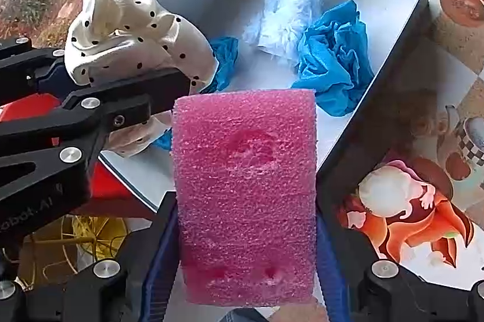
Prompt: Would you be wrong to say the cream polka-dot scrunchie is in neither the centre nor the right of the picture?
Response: No

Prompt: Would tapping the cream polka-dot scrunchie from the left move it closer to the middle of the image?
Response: Yes

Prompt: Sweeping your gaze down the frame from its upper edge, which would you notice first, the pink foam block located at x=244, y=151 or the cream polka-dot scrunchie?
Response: The cream polka-dot scrunchie

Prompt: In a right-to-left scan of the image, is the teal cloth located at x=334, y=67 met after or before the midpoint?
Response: Before

